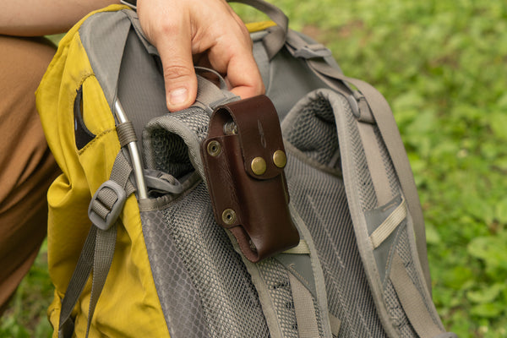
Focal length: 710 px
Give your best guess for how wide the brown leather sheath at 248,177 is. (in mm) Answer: 57 mm
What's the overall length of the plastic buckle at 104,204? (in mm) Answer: 37 mm
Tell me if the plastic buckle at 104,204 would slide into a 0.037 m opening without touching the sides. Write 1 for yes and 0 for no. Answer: 1
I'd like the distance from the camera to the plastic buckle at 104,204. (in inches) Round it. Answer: 22 in
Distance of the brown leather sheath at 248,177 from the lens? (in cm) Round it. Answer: 53 cm
